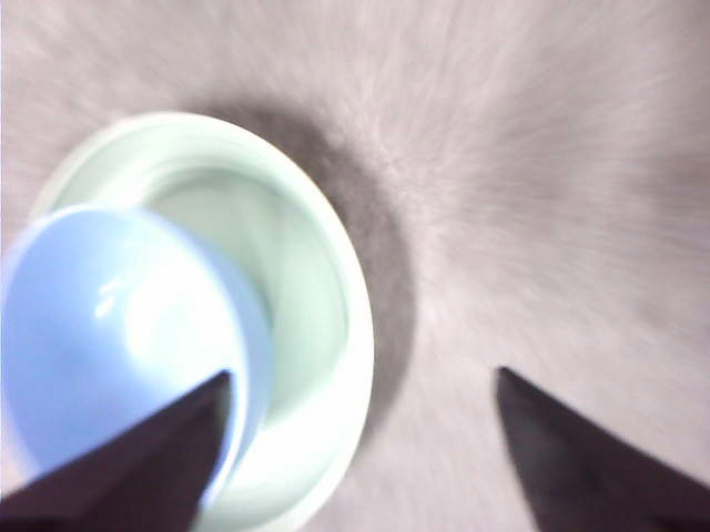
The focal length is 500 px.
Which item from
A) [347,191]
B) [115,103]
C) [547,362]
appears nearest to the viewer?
[547,362]

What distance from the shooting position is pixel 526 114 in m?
0.188

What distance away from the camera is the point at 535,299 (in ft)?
0.628

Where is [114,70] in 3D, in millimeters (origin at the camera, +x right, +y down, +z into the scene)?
(-129, -101, 261)

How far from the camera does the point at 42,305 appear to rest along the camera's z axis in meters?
0.229

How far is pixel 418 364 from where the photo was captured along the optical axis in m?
0.210

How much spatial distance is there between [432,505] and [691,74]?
7.47 inches

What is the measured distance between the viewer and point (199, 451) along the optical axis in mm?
100

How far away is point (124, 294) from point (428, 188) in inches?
5.99

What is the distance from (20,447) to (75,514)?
19.3 centimetres

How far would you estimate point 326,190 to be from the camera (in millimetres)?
219

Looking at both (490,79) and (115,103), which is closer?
(490,79)

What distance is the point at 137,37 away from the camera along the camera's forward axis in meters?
0.253

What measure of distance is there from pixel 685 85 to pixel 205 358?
0.221m

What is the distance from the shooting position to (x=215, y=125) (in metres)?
0.208

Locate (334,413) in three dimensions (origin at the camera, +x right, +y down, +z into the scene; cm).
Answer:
(-1.3, 6.5, 21.7)

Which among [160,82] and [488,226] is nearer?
[488,226]

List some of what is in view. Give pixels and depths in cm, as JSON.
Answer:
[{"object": "bowl", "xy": [100, 331], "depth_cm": 24.6}]
